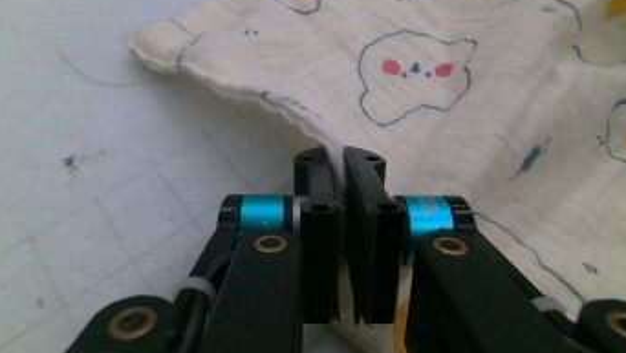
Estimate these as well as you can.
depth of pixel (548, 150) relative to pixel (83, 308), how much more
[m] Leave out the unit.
0.024
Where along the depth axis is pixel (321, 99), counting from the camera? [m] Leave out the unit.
0.139
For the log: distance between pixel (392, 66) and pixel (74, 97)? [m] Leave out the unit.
0.122
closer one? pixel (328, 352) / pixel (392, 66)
pixel (328, 352)
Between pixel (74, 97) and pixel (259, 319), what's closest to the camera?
pixel (259, 319)
